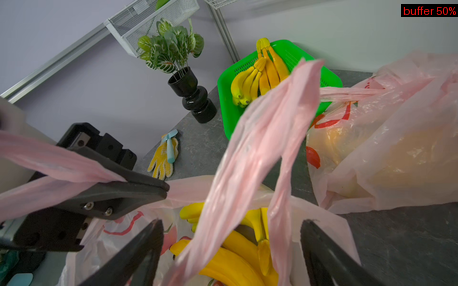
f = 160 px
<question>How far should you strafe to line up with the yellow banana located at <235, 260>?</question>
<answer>0.7 cm to the right</answer>
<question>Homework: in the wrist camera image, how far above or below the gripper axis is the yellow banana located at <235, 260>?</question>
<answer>17.8 cm down</answer>
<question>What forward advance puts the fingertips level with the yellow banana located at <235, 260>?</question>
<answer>8.1 cm</answer>
